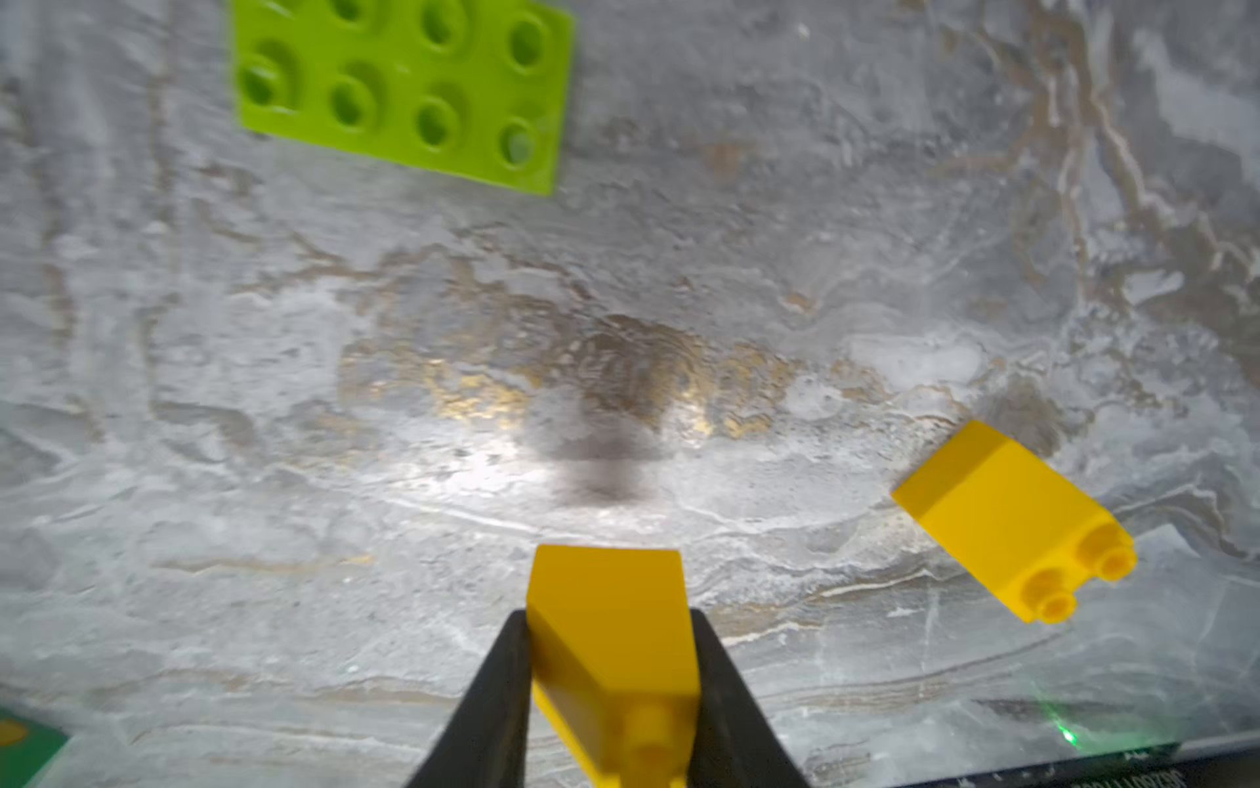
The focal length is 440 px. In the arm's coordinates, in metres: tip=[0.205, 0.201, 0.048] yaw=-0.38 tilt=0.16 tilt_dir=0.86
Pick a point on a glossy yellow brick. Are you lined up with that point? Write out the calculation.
Glossy yellow brick: pixel (604, 586)
Where the gripper would land: (613, 637)
Offset right in the picture ~ -0.002 m
Offset up in the picture ~ 0.015 m
Picture right, in the arm's axes = (cos(yaw), sin(yaw)) = (cos(-0.38), sin(-0.38)) = (0.929, -0.371)
Picture up, in the arm's axes = (-sin(yaw), cos(yaw)) = (0.371, 0.929)
Move = offset right * picture right + offset up * picture up = -0.002 * (0.929, -0.371) + 0.015 * (0.371, 0.929) = (0.004, 0.015) m
Target = tip + move = (0.205, 0.201) + (0.004, 0.015) = (0.209, 0.216) m
Length of the move = sqrt(0.004**2 + 0.015**2) = 0.016 m
Lined up (within 0.02 m)? 0.016 < 0.02, so yes
